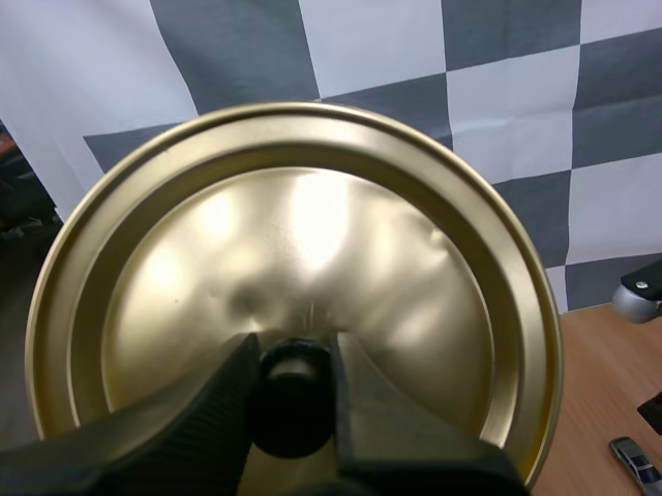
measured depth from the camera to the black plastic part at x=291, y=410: 10.8 centimeters
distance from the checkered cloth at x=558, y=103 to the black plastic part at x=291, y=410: 54.3 centimeters
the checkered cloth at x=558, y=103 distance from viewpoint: 50.6 centimeters
